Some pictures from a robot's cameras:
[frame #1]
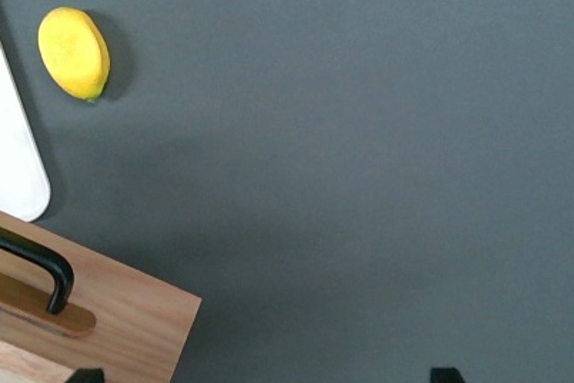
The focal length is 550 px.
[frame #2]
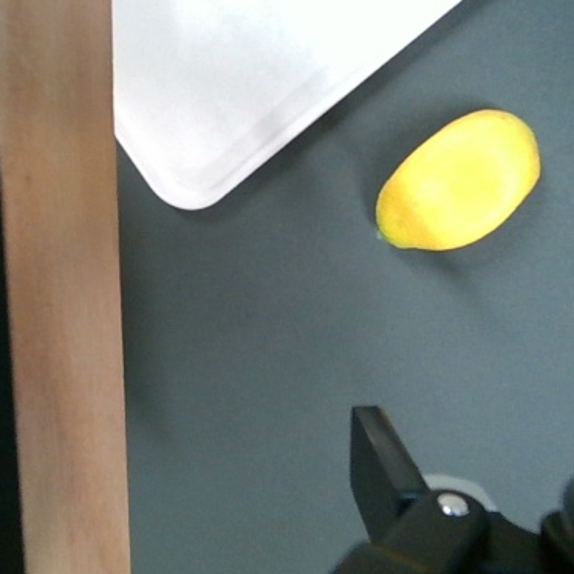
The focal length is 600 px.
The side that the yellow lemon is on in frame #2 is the right.
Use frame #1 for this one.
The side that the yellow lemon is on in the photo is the left.
